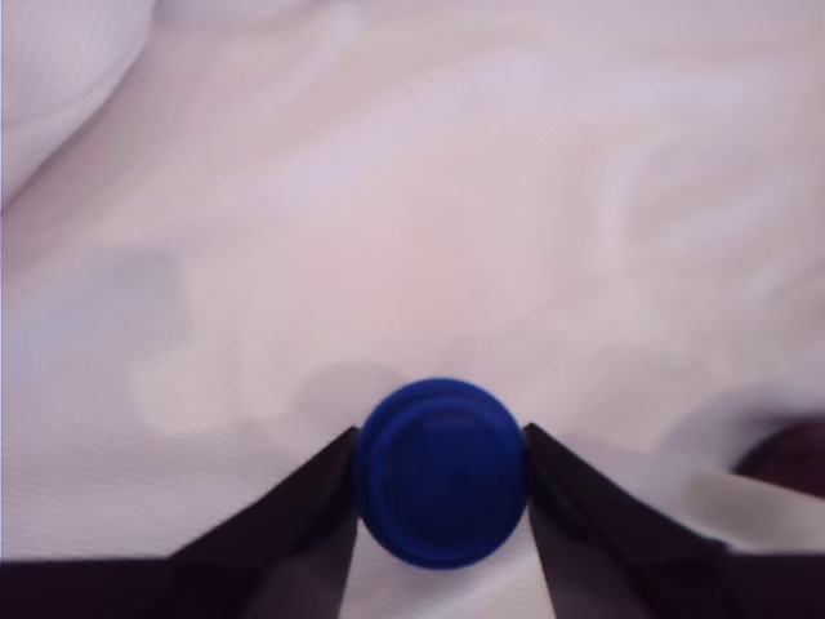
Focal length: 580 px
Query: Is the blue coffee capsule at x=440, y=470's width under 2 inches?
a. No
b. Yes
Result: b. Yes
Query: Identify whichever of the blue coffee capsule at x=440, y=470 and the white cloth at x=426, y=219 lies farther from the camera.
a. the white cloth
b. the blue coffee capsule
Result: a. the white cloth
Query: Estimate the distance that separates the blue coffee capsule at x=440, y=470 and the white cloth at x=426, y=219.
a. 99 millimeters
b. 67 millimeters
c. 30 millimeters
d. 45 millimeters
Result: a. 99 millimeters
